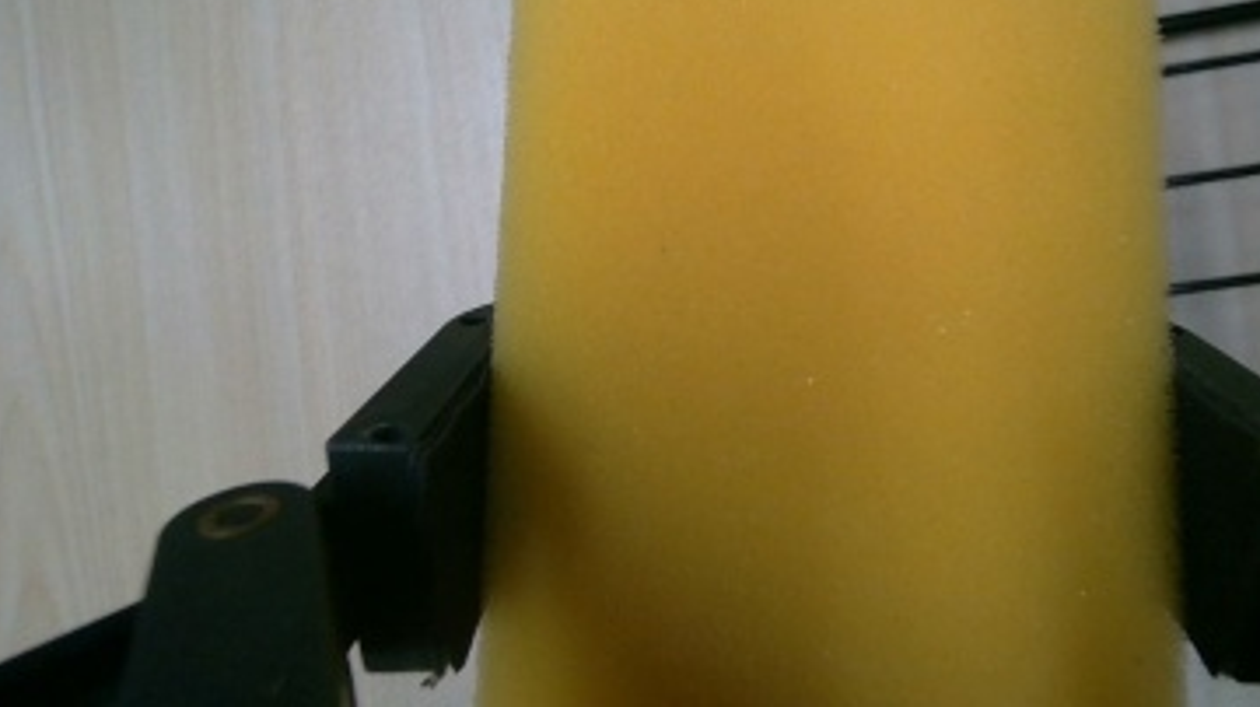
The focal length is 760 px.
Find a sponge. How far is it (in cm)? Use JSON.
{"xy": [831, 449], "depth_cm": 7.1}
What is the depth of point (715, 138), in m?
0.072
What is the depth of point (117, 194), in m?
0.189
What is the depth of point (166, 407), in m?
0.184
